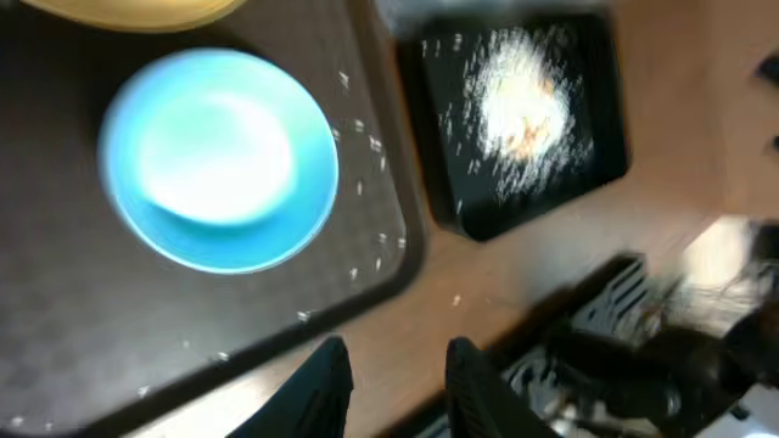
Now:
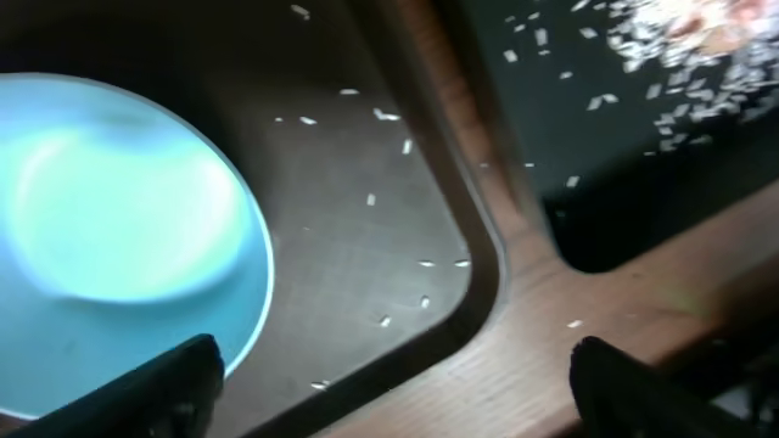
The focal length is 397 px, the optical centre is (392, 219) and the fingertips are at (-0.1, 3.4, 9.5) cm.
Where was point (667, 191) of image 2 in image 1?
[503, 218]
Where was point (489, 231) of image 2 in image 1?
[421, 218]
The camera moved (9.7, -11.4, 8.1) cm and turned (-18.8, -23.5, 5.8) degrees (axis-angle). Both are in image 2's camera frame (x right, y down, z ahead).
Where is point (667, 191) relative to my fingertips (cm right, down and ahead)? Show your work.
Same point in image 1: (503, 218)
Lens distortion: small
Without the rotation = (503, 218) rotated by (18.8, 23.5, -5.8) degrees = (725, 37)
Disparity in y = 37 - 191 = -154 px
Pixels from centre = 37 - 219 = -182 px
Depth = (focal length · move down - pixels from centre · move ahead) / disparity = (397 · (-11.4) - (-182) · 8.1) / (-154) = (-4525.8 - (-1474.2)) / (-154) = -3051.6 / (-154) = 19.8 cm
Right of the camera ≈ 13.9 cm
Down from the camera ≈ -1.4 cm
Offset = (right, down, depth) - fingertips = (13.9, -1.4, 19.8) - (-0.1, 3.4, 9.5) = (14.0, -4.8, 10.3) cm
Would closing now pinch that exact spot? no
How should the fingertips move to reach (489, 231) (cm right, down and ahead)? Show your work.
Same point in image 1: (421, 218)
Lens distortion: small
Without the rotation = (421, 218) rotated by (18.8, 23.5, -5.8) degrees = (602, 58)
Disparity in y = 58 - 231 = -173 px
Pixels from centre = 58 - 219 = -161 px
Depth = (focal length · move down - pixels from centre · move ahead) / disparity = (397 · (-11.4) - (-161) · 8.1) / (-173) = (-4525.8 - (-1304.1)) / (-173) = -3221.7 / (-173) = 18.6 cm
Right of the camera = (x - centre x) · depth / focal length = (489 - 392) · 18.6 / 397 = 4.5 cm
Down from the camera = (y - centre y) · depth / focal length = (231 - 219) · 18.6 / 397 = 0.6 cm
Offset = (right, down, depth) - fingertips = (4.5, 0.6, 18.6) - (-0.1, 3.4, 9.5) = (4.6, -2.8, 9.1) cm
Would closing now pinch that exact spot? no
